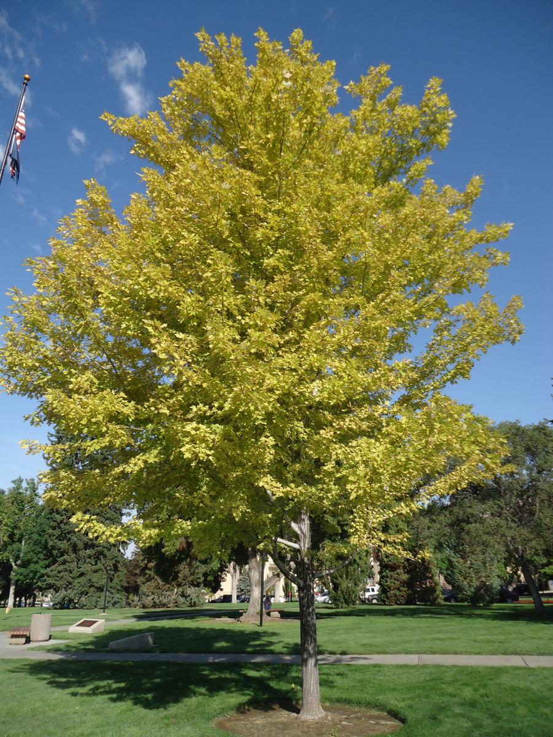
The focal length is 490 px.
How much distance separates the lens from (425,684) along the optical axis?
9094 mm

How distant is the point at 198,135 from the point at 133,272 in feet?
14.0

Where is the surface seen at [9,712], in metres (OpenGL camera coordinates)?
(-4.34, -5.60, -7.96)

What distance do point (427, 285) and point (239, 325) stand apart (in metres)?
3.39

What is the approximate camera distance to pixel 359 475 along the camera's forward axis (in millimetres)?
5824

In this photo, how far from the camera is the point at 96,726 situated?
741 centimetres

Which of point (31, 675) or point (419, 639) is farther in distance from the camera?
point (419, 639)

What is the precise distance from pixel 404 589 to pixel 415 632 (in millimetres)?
18855

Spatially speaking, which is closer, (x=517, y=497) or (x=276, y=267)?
(x=276, y=267)

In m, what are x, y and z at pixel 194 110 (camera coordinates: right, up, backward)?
(-1.50, 4.73, -8.96)

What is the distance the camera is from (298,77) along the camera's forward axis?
834cm

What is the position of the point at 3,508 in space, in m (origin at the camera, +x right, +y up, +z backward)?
(-27.11, -13.97, -48.69)

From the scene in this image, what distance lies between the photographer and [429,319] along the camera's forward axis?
773cm

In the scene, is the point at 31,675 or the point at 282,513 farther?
the point at 31,675

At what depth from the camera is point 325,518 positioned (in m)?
8.06

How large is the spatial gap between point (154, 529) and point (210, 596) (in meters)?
56.0

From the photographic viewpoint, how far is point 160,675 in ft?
36.3

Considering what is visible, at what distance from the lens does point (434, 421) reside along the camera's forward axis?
6199mm

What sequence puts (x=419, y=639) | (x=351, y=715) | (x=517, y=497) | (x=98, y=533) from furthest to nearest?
(x=517, y=497), (x=419, y=639), (x=351, y=715), (x=98, y=533)

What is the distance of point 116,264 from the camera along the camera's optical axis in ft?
22.0

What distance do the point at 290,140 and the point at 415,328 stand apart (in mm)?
3678

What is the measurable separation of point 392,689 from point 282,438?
5597 millimetres

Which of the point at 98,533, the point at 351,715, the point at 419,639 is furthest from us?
the point at 419,639
